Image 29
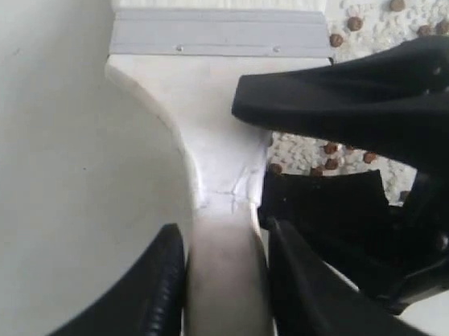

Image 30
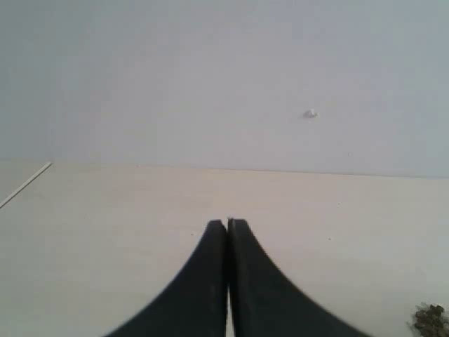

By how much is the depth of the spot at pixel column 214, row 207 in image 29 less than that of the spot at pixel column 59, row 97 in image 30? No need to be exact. 0.53 metres
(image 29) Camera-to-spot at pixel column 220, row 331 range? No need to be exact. 0.09 metres
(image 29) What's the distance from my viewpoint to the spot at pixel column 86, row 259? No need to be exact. 0.23 metres
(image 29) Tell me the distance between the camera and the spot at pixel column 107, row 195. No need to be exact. 0.22 metres
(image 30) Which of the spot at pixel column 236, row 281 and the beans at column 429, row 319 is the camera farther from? The beans at column 429, row 319
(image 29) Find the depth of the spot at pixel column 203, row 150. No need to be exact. 0.12 metres
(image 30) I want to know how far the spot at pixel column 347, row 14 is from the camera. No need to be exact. 0.55 metres
